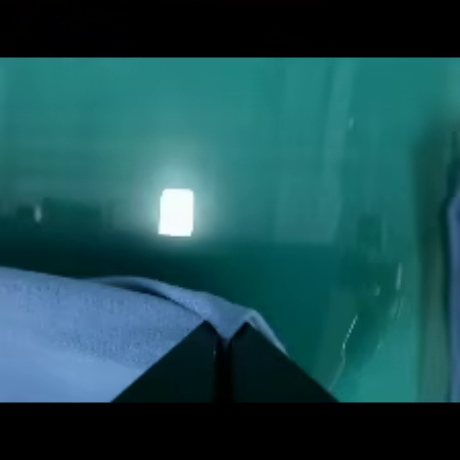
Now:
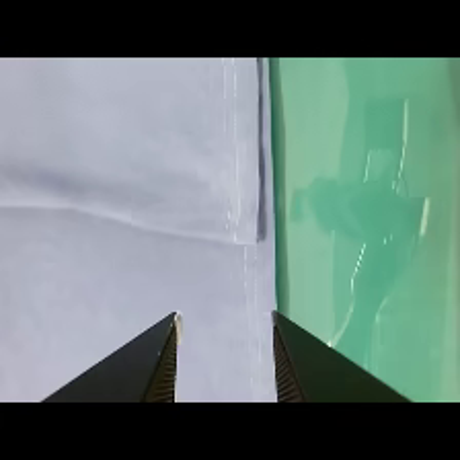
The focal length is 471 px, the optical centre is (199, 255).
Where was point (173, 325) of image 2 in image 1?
on the gripper
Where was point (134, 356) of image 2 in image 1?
on the gripper
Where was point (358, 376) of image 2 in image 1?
on the gripper
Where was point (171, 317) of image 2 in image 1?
on the gripper
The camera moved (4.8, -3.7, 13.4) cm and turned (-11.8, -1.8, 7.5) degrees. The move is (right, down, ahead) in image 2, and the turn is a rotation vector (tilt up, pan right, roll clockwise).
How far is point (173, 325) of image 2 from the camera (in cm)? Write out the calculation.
Same point in image 1: it moves with the camera, so can't triangulate
Estimated depth ≈ 15.4 cm
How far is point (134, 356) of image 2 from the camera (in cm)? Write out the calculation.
Same point in image 1: it moves with the camera, so can't triangulate
Estimated depth ≈ 12.7 cm
